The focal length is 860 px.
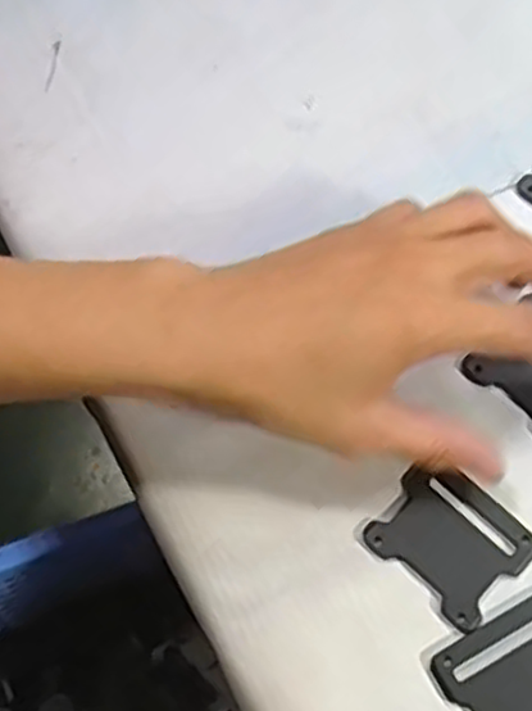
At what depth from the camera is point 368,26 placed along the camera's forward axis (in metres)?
0.38

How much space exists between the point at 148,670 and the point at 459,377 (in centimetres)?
20.1

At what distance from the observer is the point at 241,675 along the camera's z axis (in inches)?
11.98

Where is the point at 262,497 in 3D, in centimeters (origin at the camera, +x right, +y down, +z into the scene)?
(-0.1, 5.3, 32.3)

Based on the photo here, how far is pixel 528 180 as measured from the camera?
14.04 inches

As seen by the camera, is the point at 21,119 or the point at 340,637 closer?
the point at 340,637

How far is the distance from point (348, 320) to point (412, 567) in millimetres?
104

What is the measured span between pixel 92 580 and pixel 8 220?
19.8cm

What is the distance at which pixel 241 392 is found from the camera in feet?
0.88

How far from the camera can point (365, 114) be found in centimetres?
36.7

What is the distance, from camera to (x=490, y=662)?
0.984ft

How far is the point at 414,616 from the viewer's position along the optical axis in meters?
0.31

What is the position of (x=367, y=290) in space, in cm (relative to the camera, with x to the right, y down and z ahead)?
(3.2, -2.0, 26.9)

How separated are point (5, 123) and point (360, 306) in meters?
0.19

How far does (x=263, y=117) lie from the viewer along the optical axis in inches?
14.49

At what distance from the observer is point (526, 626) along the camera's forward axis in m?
0.30

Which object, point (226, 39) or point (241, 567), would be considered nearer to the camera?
point (241, 567)

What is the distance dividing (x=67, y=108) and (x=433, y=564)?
24.0cm

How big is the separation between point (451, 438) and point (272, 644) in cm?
9.6

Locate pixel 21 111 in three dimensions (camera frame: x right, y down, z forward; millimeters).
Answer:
(-104, -104, 372)

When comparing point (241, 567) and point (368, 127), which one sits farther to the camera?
point (368, 127)
